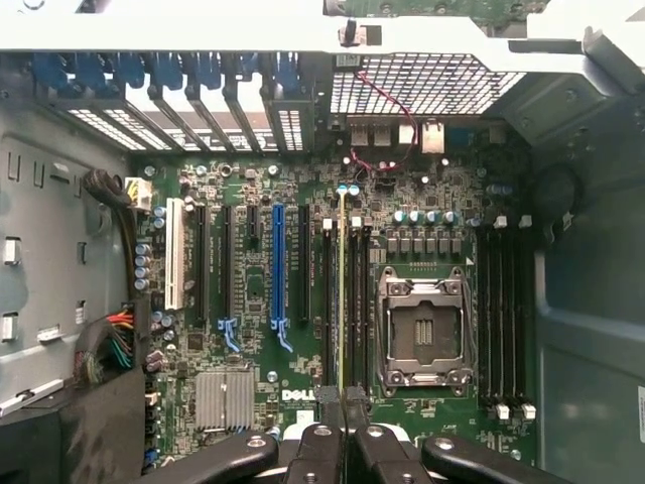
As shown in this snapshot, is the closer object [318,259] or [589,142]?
[589,142]

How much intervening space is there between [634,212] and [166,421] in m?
0.35

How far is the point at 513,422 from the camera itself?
1.041 ft

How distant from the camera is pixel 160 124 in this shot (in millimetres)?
255

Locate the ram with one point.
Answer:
(342,292)

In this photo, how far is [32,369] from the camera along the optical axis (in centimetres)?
21.2

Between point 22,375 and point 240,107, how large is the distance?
185mm

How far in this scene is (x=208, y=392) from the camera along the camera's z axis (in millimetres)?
306

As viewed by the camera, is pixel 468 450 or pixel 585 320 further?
pixel 585 320

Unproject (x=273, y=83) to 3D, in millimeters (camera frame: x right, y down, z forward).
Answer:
(-26, -88, 213)

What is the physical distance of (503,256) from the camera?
0.32 metres

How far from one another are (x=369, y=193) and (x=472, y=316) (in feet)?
0.42

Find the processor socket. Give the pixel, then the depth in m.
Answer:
(423,327), 0.316 m

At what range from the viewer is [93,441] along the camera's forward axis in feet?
0.74

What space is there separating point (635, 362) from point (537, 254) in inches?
4.54

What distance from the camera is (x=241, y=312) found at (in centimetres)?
31.7

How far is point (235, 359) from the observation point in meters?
0.32

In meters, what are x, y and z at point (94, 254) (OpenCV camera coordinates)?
(-0.158, 0.005, 0.273)
